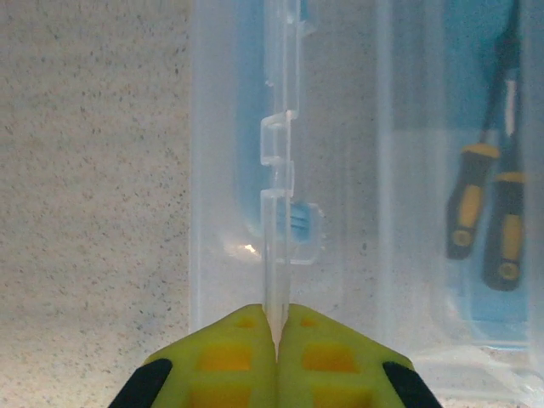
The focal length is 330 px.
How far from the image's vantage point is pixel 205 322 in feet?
0.988

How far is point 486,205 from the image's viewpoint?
0.266 m

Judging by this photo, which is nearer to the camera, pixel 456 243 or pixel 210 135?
pixel 456 243

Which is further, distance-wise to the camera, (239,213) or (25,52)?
(25,52)

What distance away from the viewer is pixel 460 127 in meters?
0.268

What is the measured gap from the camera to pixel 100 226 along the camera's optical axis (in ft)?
1.044

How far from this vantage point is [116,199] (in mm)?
316

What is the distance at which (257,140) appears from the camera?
29.4 cm

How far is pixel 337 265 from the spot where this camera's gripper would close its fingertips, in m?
0.198

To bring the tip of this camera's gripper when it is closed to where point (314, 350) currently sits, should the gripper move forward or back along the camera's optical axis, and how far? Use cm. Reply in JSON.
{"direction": "back", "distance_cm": 2.2}

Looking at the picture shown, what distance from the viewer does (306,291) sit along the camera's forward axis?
28.7 centimetres

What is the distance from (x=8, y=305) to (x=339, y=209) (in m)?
0.345

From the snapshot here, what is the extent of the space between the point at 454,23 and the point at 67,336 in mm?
452

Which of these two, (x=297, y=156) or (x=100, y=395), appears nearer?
(x=297, y=156)

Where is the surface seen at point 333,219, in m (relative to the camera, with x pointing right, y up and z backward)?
(0.053, -0.014, -0.284)

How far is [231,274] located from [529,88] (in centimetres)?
28.9

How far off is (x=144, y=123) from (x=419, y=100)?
0.246 meters

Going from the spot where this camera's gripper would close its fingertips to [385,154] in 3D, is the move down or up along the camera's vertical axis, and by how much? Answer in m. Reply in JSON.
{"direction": "up", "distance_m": 0.076}

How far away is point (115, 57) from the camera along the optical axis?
318 millimetres

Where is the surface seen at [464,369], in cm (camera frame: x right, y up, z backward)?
(15.8, -13.6, -26.8)

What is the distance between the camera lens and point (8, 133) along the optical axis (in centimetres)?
33.7

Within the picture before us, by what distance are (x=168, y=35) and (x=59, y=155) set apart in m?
0.160

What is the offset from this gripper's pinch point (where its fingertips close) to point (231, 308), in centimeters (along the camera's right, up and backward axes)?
(-3.8, -6.1, -20.5)

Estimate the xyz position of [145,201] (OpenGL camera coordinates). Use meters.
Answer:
(-0.119, 0.002, -0.311)

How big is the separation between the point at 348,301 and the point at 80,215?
0.266m
